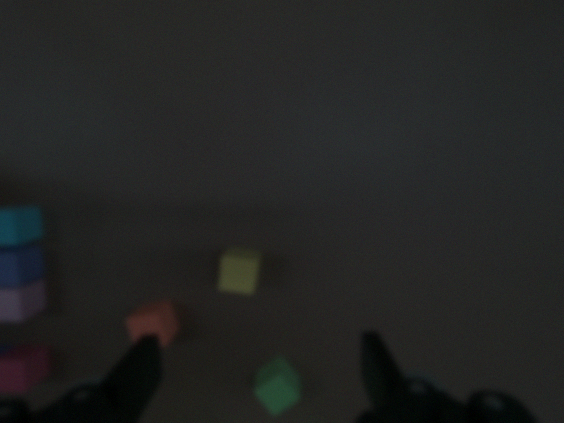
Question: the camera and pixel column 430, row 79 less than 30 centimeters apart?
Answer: no

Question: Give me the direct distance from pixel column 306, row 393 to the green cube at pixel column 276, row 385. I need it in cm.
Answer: 9.4

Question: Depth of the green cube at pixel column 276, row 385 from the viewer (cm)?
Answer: 59.4

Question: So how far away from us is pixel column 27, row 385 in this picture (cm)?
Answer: 62.3

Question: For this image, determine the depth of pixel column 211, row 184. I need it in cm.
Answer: 60.4

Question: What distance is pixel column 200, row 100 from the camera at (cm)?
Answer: 58.4

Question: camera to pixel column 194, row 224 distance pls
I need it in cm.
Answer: 61.6

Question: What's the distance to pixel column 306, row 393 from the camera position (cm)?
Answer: 65.3

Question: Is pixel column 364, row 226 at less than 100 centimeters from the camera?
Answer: yes

